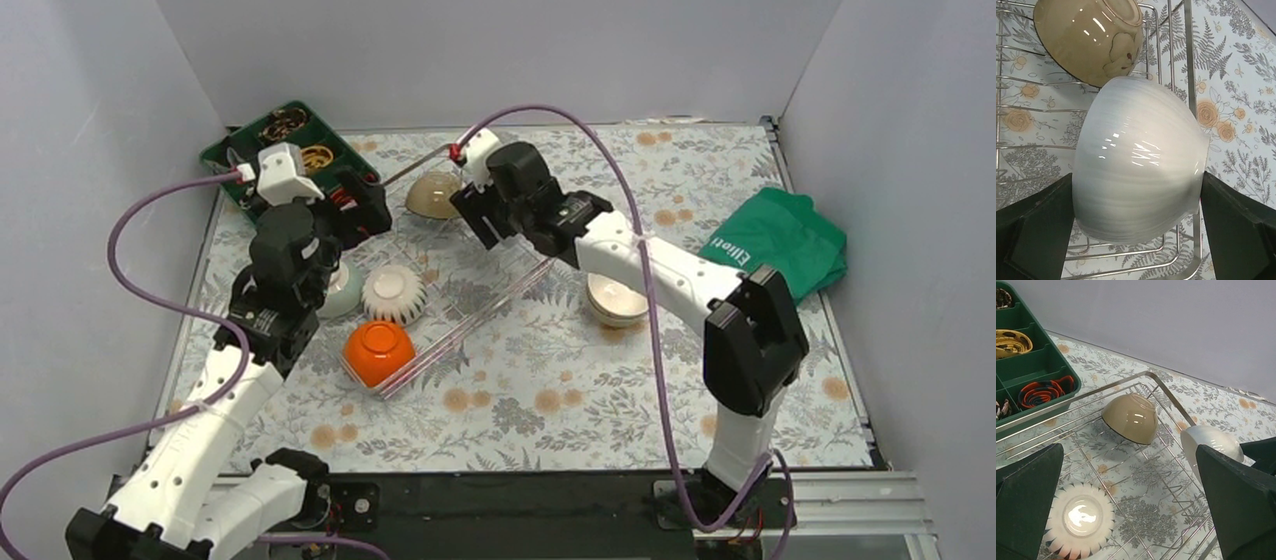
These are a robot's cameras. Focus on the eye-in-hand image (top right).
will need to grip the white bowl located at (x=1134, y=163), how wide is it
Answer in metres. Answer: 0.070 metres
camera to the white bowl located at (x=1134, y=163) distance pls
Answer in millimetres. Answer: 122 millimetres
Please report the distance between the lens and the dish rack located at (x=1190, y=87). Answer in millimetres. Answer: 236 millimetres
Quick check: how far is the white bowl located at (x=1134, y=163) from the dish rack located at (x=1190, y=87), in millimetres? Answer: 140 millimetres
